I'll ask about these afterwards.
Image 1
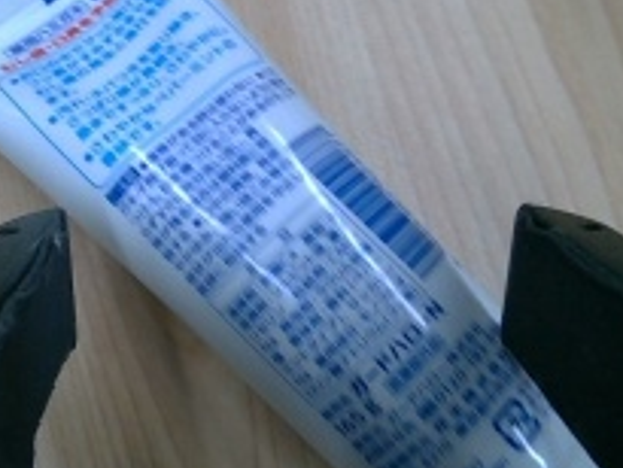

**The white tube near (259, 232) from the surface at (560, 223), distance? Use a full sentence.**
A straight line from the white tube near (259, 232) to the surface at (560, 223) would be 4.4 cm long.

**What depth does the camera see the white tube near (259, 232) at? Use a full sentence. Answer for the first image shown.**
Looking through the camera, the white tube near (259, 232) is about 10.7 cm away.

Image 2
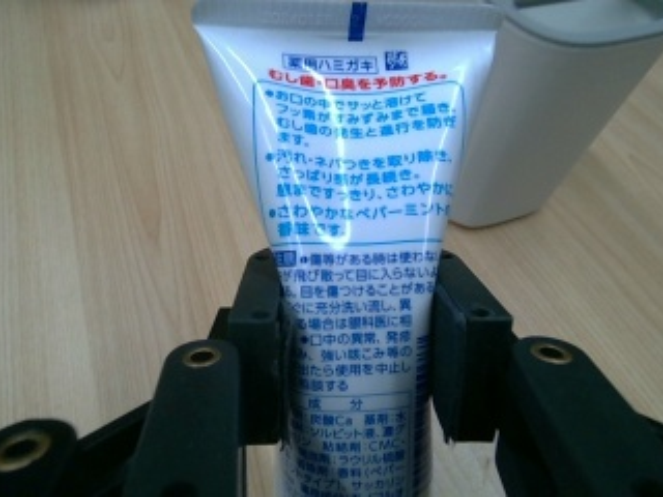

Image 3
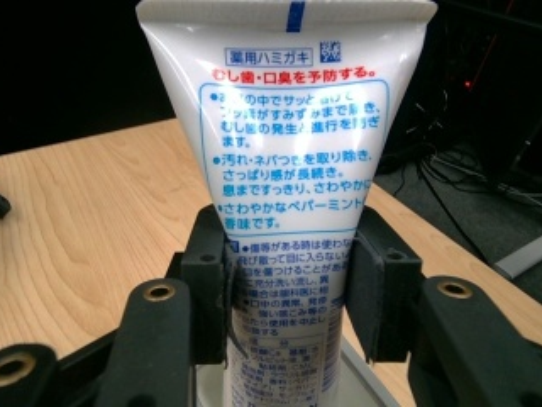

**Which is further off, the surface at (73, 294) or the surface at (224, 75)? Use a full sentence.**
Of the surface at (73, 294) and the surface at (224, 75), the one sitting further away is the surface at (73, 294).

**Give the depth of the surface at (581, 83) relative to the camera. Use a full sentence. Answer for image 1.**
The surface at (581, 83) has a depth from the camera of 16.3 cm.

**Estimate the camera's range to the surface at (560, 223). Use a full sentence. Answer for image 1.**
The distance between the lens and the surface at (560, 223) is 9.1 cm.

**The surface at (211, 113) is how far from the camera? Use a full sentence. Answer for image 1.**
Seen from the camera, the surface at (211, 113) lies at a depth of 11.1 cm.

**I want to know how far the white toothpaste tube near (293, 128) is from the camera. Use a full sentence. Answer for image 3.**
Seen from the camera, the white toothpaste tube near (293, 128) lies at a depth of 7.6 cm.

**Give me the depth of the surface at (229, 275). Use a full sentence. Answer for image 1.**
As far as I can tell, the surface at (229, 275) is 10.7 cm from the camera.

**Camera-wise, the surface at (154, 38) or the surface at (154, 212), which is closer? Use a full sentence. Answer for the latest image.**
For the surface at (154, 38) versus the surface at (154, 212), closer to the camera is the surface at (154, 38).

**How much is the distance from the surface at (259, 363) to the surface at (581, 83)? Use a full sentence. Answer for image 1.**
The estimated distance from the surface at (581, 83) to the surface at (259, 363) is 10.5 cm.

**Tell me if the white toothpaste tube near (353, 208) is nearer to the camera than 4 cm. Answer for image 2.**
No

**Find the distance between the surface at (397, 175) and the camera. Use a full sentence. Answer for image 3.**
Along the camera's viewing axis, the surface at (397, 175) is 174.1 cm out.

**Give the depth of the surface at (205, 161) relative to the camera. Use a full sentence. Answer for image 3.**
The surface at (205, 161) sits 7.9 cm from the camera.

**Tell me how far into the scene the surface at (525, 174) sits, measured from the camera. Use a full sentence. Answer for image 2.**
From the lens, the surface at (525, 174) is about 21.6 cm away.

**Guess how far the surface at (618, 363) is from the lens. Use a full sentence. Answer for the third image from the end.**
The estimated depth of the surface at (618, 363) from the camera is 7.8 cm.

